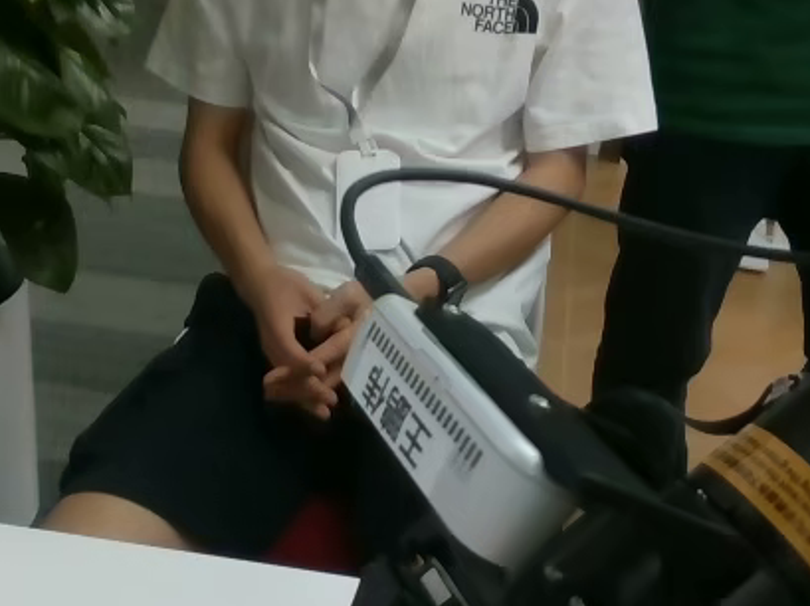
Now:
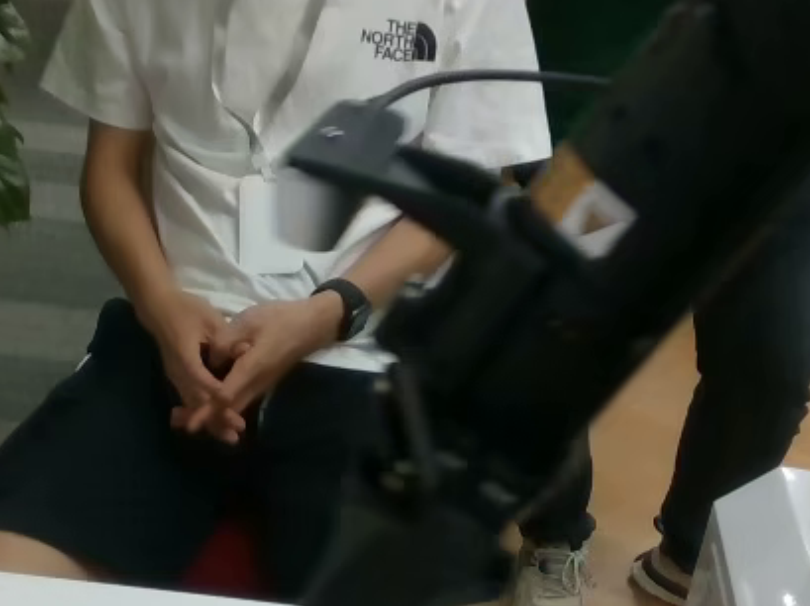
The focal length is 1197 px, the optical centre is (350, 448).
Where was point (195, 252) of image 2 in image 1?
[292, 228]
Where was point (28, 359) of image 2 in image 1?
[126, 332]
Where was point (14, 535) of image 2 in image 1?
[111, 497]
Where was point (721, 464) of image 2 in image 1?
out of view
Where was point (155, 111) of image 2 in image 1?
[255, 89]
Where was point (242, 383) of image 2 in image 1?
[335, 358]
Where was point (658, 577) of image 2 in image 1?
hidden
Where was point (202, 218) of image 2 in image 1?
[300, 195]
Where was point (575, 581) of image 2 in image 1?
hidden
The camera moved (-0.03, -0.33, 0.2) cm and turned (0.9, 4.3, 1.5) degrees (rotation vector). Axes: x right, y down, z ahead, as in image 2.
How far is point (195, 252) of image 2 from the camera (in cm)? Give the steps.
In image 1: (292, 228)
Lens distortion: small
Without the rotation = (292, 228) rotated by (-0.9, -4.3, -1.5) degrees = (196, 249)
Shift in y = 249 - 252 = -3 px, too small to triangulate
Depth by eye ≈ 107.0 cm
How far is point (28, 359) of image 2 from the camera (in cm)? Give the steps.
In image 1: (126, 332)
Lens distortion: small
Without the rotation = (126, 332) rotated by (-0.9, -4.3, -1.5) degrees = (29, 356)
Shift in y = 356 - 359 = -3 px, too small to triangulate
Depth by eye ≈ 179.6 cm
